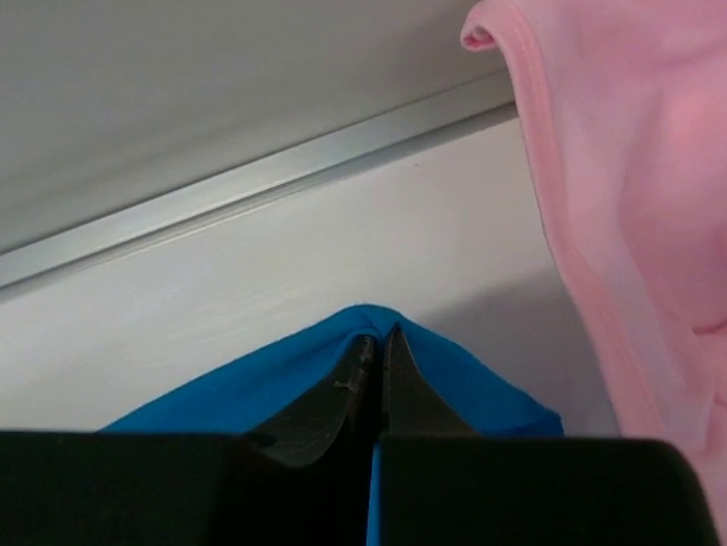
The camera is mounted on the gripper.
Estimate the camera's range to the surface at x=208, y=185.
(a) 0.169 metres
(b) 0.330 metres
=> (b) 0.330 metres
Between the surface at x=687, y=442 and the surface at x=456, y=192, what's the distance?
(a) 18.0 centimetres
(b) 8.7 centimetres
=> (a) 18.0 centimetres
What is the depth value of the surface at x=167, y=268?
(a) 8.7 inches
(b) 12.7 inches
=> (b) 12.7 inches
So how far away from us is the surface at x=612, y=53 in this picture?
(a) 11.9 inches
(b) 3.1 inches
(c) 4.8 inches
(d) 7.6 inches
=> (d) 7.6 inches
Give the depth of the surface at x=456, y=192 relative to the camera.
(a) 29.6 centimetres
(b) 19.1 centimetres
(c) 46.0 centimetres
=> (a) 29.6 centimetres
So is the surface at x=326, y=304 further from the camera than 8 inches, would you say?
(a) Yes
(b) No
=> (a) Yes
